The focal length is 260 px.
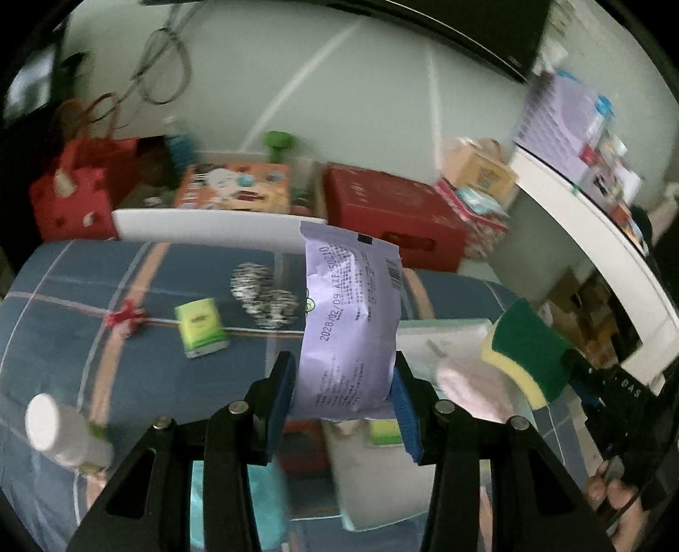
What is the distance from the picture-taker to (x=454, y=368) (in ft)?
0.89

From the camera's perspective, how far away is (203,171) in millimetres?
467

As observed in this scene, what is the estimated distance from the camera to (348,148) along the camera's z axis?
0.64m

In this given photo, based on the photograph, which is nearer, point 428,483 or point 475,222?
point 428,483

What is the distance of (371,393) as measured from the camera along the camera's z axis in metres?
0.10

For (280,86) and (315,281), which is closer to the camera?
(315,281)

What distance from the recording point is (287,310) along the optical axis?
31.7cm

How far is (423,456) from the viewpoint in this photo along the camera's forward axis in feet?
0.21

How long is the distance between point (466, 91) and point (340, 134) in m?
0.40

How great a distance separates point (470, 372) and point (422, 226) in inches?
14.20

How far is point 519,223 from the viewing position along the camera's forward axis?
2.953ft

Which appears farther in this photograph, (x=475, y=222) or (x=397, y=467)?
(x=475, y=222)

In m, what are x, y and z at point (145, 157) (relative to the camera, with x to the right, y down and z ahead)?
(-0.434, -0.304, 0.407)

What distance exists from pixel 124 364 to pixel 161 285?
0.13 meters

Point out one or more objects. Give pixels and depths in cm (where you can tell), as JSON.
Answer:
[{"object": "spotted plush", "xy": [263, 297], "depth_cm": 31.1}, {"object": "white tray", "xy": [441, 336], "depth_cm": 37.3}, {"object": "purple packet", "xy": [350, 323], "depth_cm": 10.4}, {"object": "green pack", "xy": [200, 327], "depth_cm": 26.4}, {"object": "bed", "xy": [64, 306]}]

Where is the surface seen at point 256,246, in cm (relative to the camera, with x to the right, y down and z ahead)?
(-14.4, -8.1, 44.2)

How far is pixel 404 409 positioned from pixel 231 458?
0.06m

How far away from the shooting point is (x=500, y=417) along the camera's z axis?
9.18 inches
